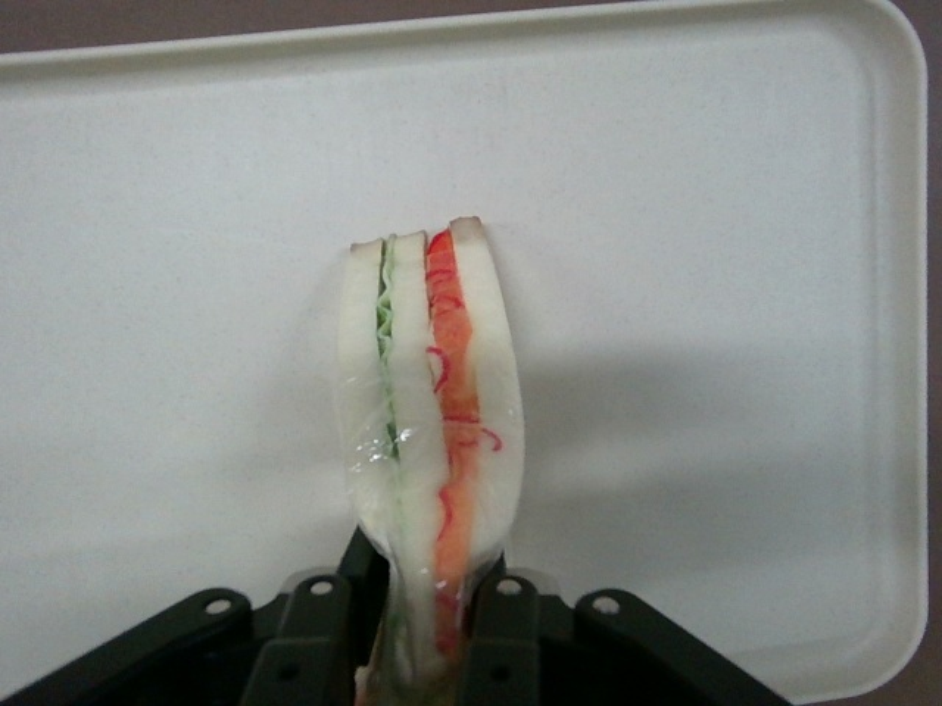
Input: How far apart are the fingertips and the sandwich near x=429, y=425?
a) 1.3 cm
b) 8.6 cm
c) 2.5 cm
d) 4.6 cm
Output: d)
